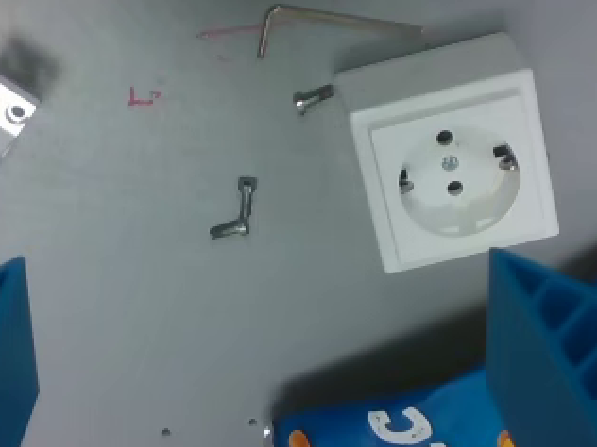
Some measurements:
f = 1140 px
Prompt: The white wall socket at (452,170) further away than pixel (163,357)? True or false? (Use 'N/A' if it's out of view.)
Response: False.

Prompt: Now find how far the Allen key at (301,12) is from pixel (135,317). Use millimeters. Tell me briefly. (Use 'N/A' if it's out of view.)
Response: About 139 mm apart.

